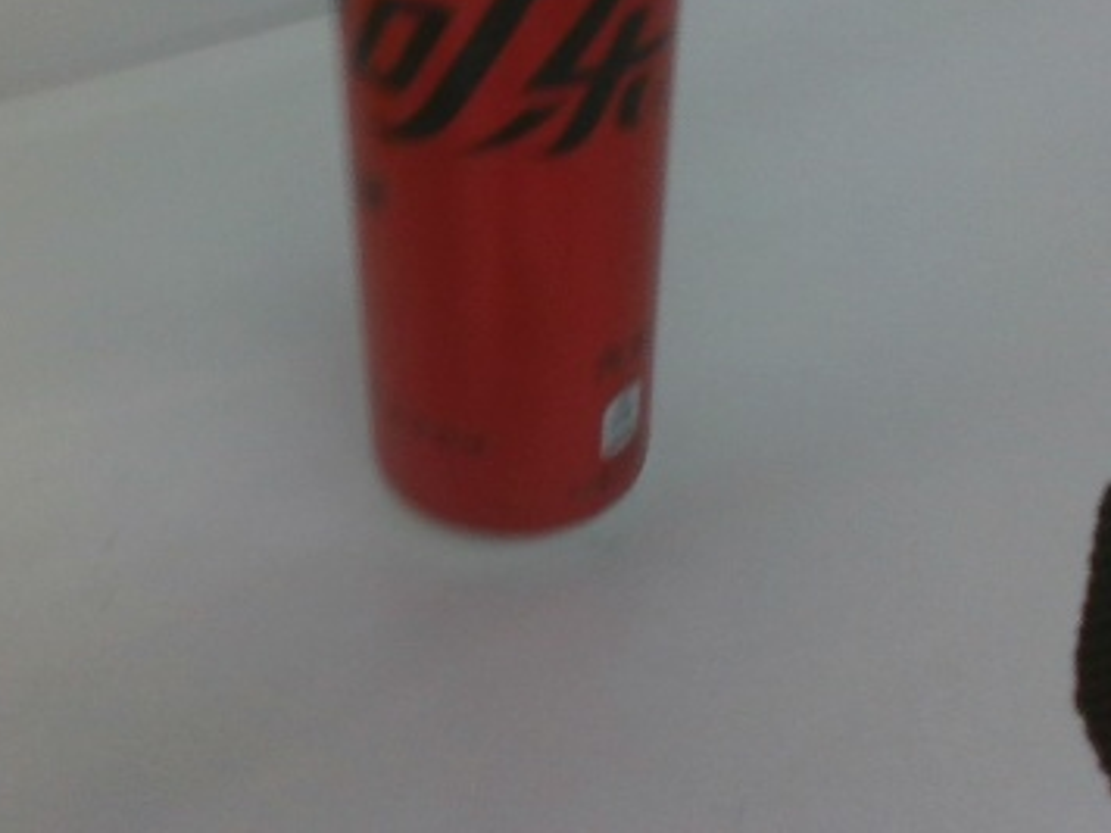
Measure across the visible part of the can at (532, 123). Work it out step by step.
Real size: about 5.2 cm
Edge pixels: (351, 123), (666, 123)
Apparent size = 666 - 351 = 315 px
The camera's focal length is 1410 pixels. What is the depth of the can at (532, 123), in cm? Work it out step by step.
Distance = focal length * real size / apparent size = 1410 * 5.2 / 315 = 23.3 cm
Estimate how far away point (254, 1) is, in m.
0.50
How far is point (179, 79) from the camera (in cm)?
43.6
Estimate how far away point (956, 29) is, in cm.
43.8
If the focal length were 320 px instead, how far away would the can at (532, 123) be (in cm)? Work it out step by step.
Distance = focal length * real size / apparent size = 320 * 5.2 / 315 = 5.3 cm
